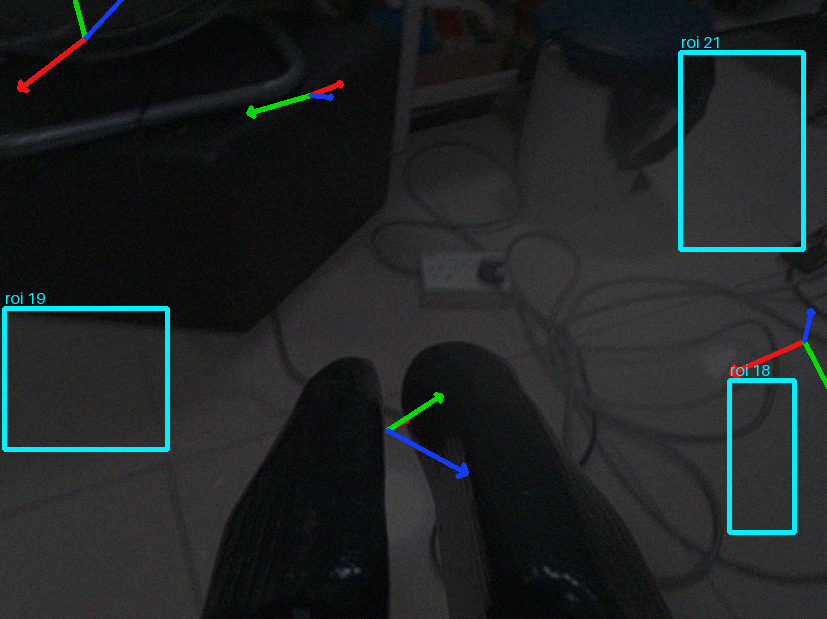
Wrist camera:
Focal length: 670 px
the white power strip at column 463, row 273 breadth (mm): 91
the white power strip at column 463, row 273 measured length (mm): 138
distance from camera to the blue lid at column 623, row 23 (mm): 966
